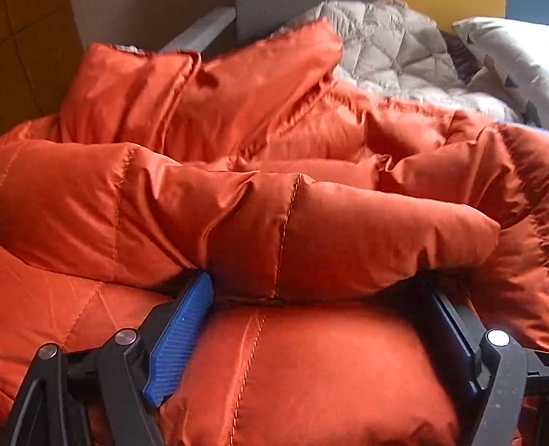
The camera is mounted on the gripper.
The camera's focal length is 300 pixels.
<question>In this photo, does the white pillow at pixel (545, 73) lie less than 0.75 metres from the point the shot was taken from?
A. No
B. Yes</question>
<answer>B.</answer>
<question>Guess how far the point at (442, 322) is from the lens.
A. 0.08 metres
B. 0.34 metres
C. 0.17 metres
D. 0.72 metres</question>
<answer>A.</answer>
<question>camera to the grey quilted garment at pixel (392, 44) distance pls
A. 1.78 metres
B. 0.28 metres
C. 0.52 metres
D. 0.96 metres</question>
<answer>C.</answer>
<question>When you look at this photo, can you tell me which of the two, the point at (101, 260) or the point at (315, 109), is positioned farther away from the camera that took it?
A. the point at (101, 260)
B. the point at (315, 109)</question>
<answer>B.</answer>
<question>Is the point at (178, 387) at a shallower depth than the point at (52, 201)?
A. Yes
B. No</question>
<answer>A.</answer>
